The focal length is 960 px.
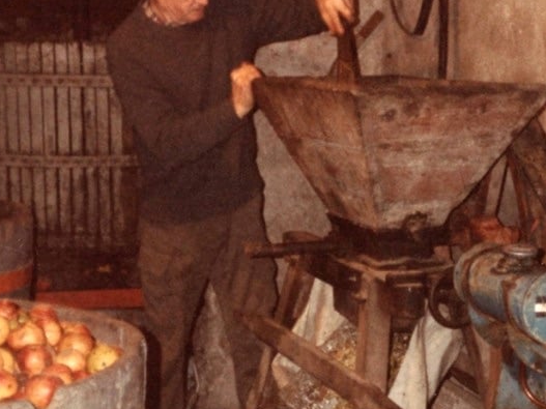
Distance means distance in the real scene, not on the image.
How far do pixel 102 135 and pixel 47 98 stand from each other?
451 millimetres

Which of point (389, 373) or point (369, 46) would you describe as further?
point (369, 46)

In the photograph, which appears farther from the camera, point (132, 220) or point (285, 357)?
point (132, 220)

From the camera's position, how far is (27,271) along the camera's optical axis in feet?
15.1

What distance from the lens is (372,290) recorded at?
148 inches

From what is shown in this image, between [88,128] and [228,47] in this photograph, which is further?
[88,128]

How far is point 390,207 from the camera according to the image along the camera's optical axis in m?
3.63

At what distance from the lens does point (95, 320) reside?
11.4 feet

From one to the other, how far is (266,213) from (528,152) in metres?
2.81

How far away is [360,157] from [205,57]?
167 cm

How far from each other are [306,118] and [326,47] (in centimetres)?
286

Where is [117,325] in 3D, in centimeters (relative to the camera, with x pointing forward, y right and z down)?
(338, -54, 42)

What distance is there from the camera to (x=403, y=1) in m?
6.22

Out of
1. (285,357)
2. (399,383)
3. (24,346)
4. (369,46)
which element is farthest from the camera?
(369,46)

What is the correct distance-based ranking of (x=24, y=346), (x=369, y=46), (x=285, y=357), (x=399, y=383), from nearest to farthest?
(x=24, y=346) < (x=399, y=383) < (x=285, y=357) < (x=369, y=46)

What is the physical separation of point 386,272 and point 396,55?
9.75 ft

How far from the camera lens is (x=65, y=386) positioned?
266cm

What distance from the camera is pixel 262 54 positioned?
6.36m

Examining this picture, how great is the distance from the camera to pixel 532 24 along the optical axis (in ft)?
15.6

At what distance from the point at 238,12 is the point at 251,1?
112mm

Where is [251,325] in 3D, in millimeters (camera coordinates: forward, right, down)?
(4428, -101, 548)

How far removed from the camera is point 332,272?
4142mm

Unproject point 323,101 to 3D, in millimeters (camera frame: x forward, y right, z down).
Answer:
(3513, 183, -372)
